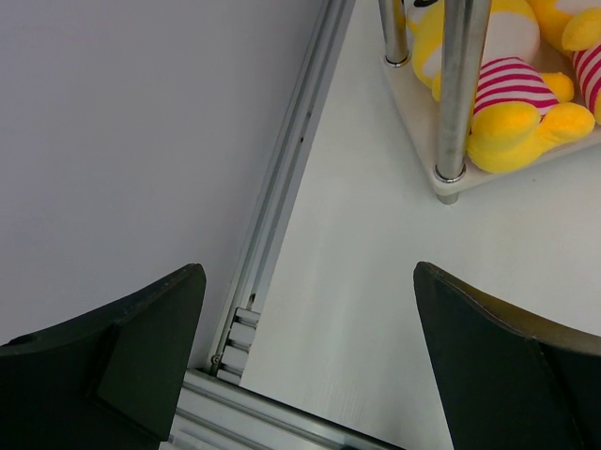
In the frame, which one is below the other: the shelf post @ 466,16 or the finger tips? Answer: the finger tips
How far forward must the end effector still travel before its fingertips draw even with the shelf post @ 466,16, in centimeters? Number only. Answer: 12.5
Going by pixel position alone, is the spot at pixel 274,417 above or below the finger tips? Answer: below
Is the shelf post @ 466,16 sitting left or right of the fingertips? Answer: right
